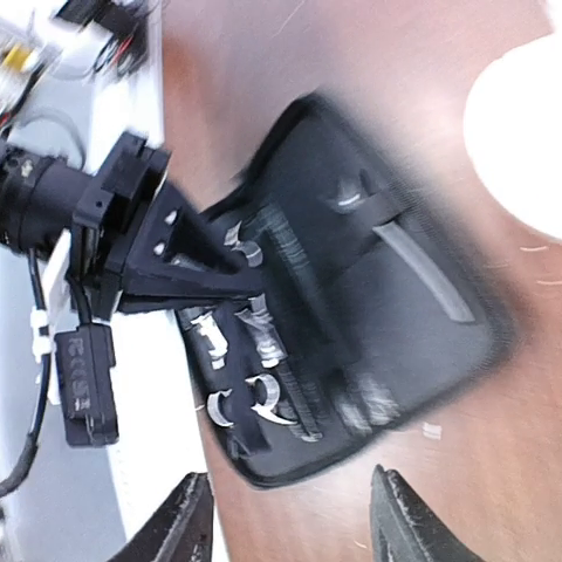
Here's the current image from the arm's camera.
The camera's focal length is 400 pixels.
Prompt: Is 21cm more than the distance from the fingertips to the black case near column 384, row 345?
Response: yes

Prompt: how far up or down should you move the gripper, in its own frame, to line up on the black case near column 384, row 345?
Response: down 4.2cm

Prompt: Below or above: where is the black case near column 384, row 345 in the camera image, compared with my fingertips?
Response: above

